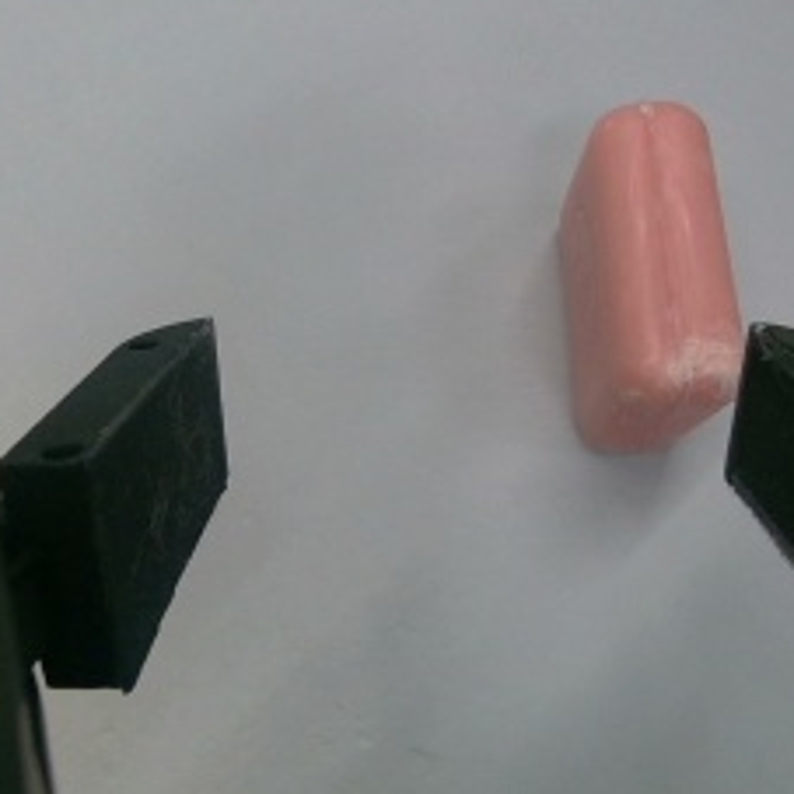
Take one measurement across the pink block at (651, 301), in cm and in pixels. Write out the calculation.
Real size: about 8.3 cm
Edges: (635, 107), (663, 445)
Apparent size = sqrt((663 - 635)^2 + (445 - 107)^2) = 339 px
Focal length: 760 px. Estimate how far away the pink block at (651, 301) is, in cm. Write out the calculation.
Depth = focal length * real size / apparent size = 760 * 8.3 / 339 = 18.6 cm
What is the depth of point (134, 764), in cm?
18.3
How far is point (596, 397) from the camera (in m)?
0.185
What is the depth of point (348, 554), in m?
0.200
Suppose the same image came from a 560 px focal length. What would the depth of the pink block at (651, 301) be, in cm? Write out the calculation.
Depth = focal length * real size / apparent size = 560 * 8.3 / 339 = 13.7 cm
